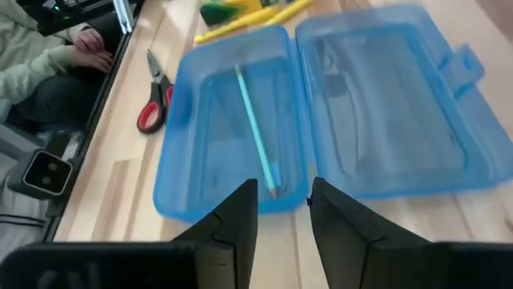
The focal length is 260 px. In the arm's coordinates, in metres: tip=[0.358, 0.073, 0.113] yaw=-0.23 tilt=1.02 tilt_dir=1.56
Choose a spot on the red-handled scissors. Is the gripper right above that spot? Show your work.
Red-handled scissors: pixel (152, 116)
Going straight down, the gripper lands at: (320, 253)
Offset right in the image ≈ -0.186 m
Offset up in the image ≈ 0.175 m
Image right, in the arm's axes = (cos(yaw), sin(yaw)) = (cos(-0.23), sin(-0.23)) = (0.974, -0.228)
Image up, in the arm's axes = (-sin(yaw), cos(yaw)) = (0.228, 0.974)
Move = offset right × image right + offset up × image up = -0.186 × (0.974, -0.228) + 0.175 × (0.228, 0.974) = (-0.141, 0.213) m
New position = tip + move = (0.358, 0.073) + (-0.141, 0.213) = (0.217, 0.286) m
Distance to move = √((-0.141)² + 0.213²) = 0.255 m
Lined up (within 0.02 m)? 0.255 ≥ 0.02, so no
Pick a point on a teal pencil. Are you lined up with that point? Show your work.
Teal pencil: pixel (264, 160)
Going straight down, the gripper lands at: (320, 253)
Offset right in the image ≈ -0.040 m
Offset up in the image ≈ 0.086 m
Image right, in the arm's axes = (cos(yaw), sin(yaw)) = (cos(-0.23), sin(-0.23)) = (0.974, -0.228)
Image up, in the arm's axes = (-sin(yaw), cos(yaw)) = (0.228, 0.974)
Move = offset right × image right + offset up × image up = -0.040 × (0.974, -0.228) + 0.086 × (0.228, 0.974) = (-0.019, 0.093) m
New position = tip + move = (0.358, 0.073) + (-0.019, 0.093) = (0.339, 0.166) m
Distance to move = √((-0.019)² + 0.093²) = 0.095 m
Lined up (within 0.02 m)? 0.095 ≥ 0.02, so no
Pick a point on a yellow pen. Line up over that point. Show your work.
Yellow pen: pixel (259, 16)
Going straight down, the gripper lands at: (320, 253)
Offset right in the image ≈ -0.040 m
Offset up in the image ≈ 0.322 m
Image right, in the arm's axes = (cos(yaw), sin(yaw)) = (cos(-0.23), sin(-0.23)) = (0.974, -0.228)
Image up, in the arm's axes = (-sin(yaw), cos(yaw)) = (0.228, 0.974)
Move = offset right × image right + offset up × image up = -0.040 × (0.974, -0.228) + 0.322 × (0.228, 0.974) = (0.034, 0.323) m
New position = tip + move = (0.358, 0.073) + (0.034, 0.323) = (0.392, 0.396) m
Distance to move = √(0.034² + 0.323²) = 0.325 m
Lined up before moving (within 0.02 m)? 0.325 ≥ 0.02, so no
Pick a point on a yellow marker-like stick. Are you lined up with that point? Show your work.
Yellow marker-like stick: pixel (287, 14)
Going straight down, the gripper lands at: (320, 253)
Offset right in the image ≈ -0.001 m
Offset up in the image ≈ 0.310 m
Image right, in the arm's axes = (cos(yaw), sin(yaw)) = (cos(-0.23), sin(-0.23)) = (0.974, -0.228)
Image up, in the arm's axes = (-sin(yaw), cos(yaw)) = (0.228, 0.974)
Move = offset right × image right + offset up × image up = -0.001 × (0.974, -0.228) + 0.310 × (0.228, 0.974) = (0.070, 0.302) m
New position = tip + move = (0.358, 0.073) + (0.070, 0.302) = (0.428, 0.375) m
Distance to move = √(0.070² + 0.302²) = 0.310 m
Lined up (within 0.02 m)? 0.310 ≥ 0.02, so no
